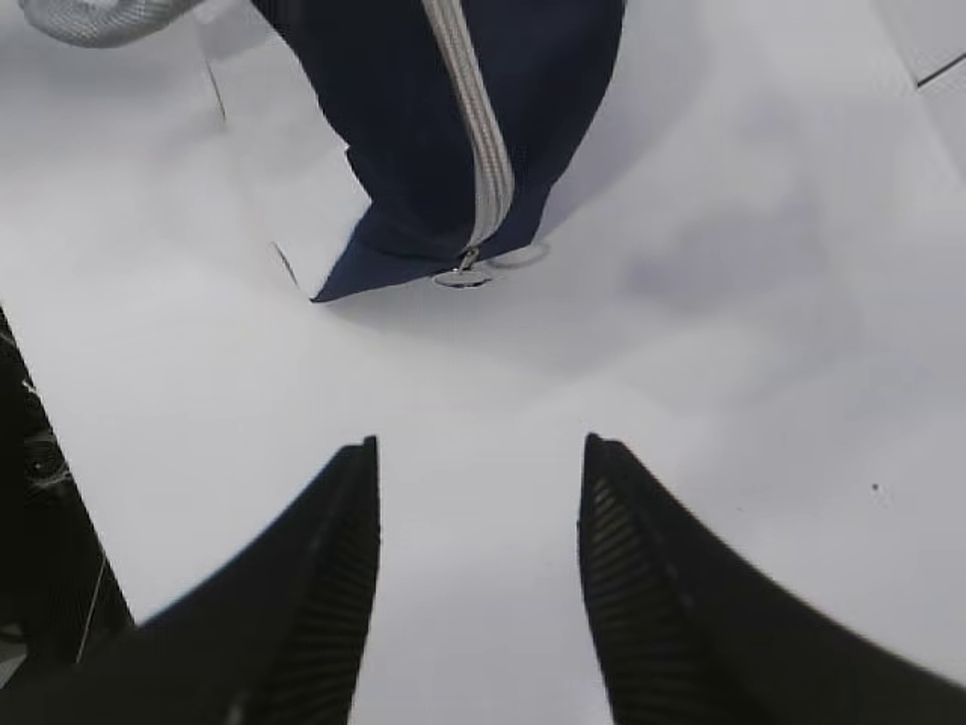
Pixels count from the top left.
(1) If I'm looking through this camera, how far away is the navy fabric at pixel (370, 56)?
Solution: 0.223 m
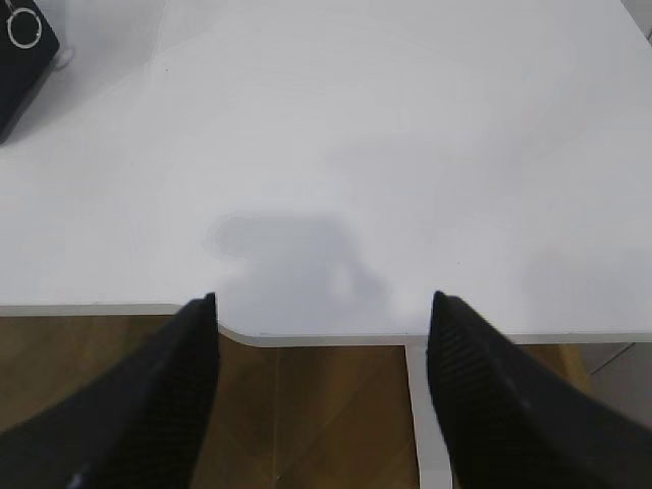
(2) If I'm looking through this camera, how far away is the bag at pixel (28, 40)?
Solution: 0.412 m
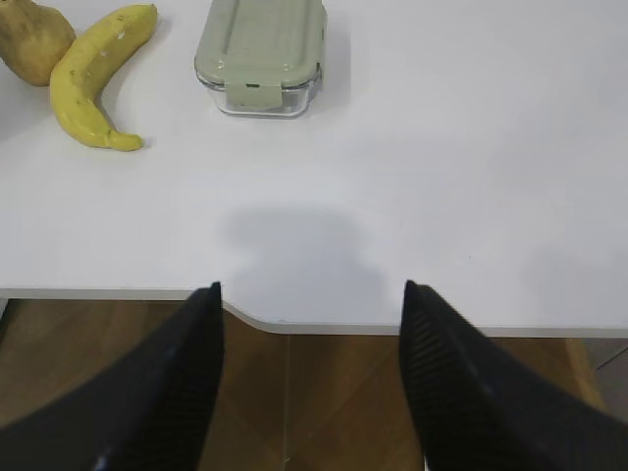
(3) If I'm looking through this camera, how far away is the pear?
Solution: 0.419 m
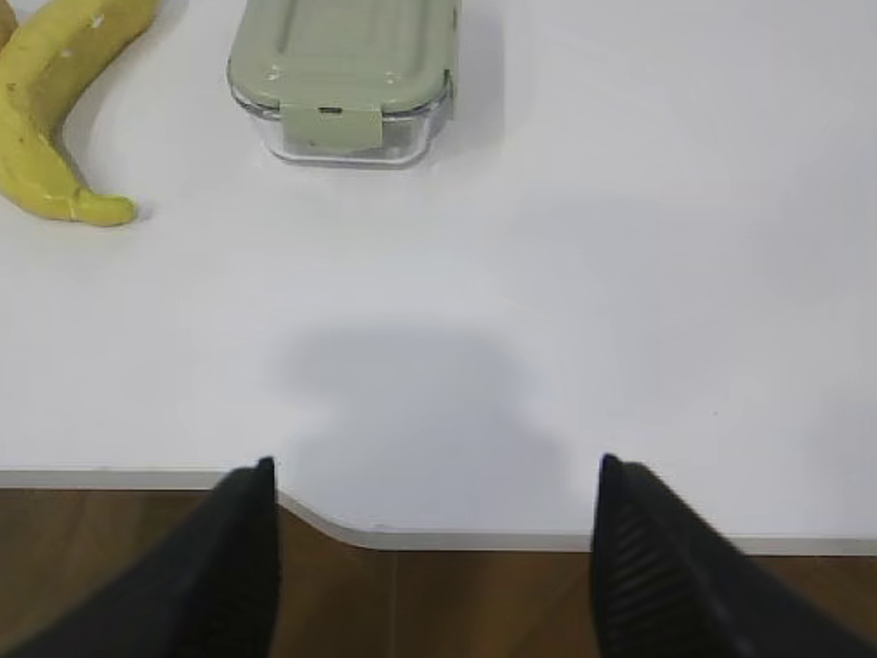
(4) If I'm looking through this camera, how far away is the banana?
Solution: 0.444 m
